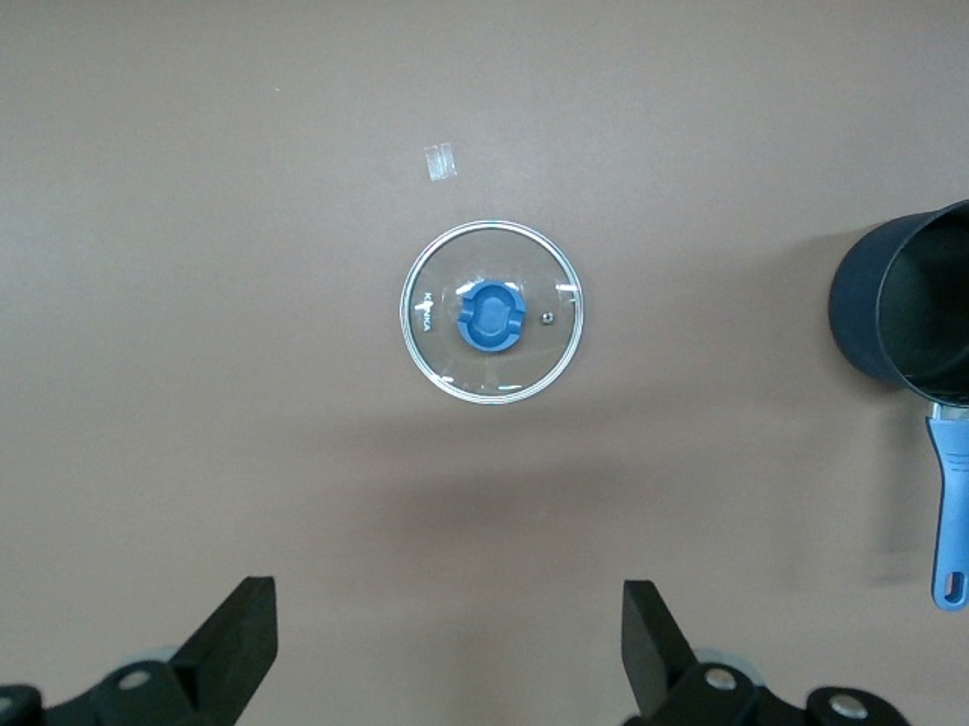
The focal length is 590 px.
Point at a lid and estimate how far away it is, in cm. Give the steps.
Position in the image: (492, 312)
Opposite edges: (400, 312), (582, 312)
Size in the image = 582 − 400 = 182 px
Actual size ≈ 17.0 cm
Depth = focal length × actual size / size in the image = 590 × 17.0 / 182 = 55.1 cm
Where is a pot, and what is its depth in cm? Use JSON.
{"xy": [913, 298], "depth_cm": 53.9}
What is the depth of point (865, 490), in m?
0.57
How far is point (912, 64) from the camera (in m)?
0.52
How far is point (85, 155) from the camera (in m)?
0.54
